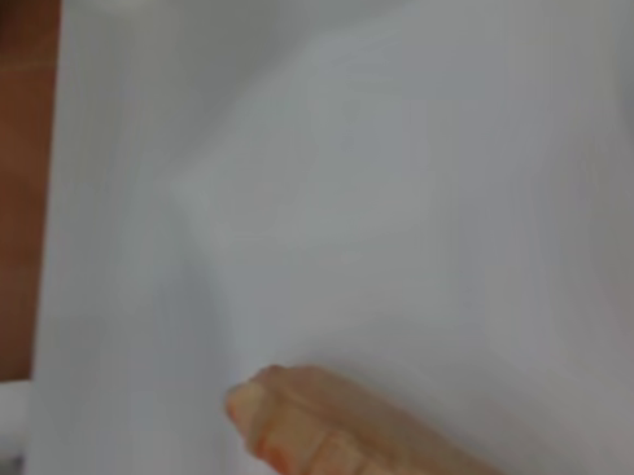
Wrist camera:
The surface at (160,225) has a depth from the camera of 34.4cm.
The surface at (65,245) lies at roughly 34.7cm from the camera.
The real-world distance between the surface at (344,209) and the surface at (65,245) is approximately 12.3cm.
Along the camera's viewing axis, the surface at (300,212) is 33.9cm out.
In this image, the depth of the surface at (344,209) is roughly 33.7cm.
